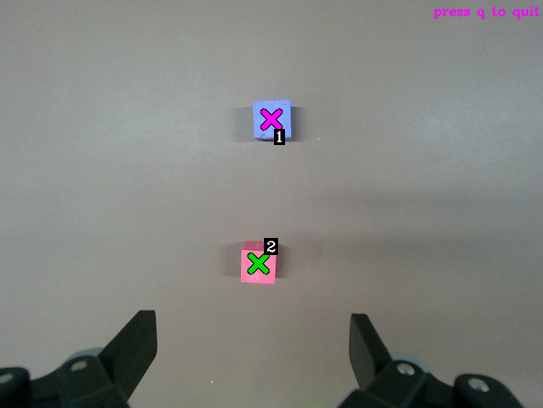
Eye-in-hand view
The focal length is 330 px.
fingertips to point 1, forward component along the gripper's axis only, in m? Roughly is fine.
Around 0.38m to go.
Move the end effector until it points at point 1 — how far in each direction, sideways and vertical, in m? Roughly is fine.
Adjust 0.01m right and 0.17m up.
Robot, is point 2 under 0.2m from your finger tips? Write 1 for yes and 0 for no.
0
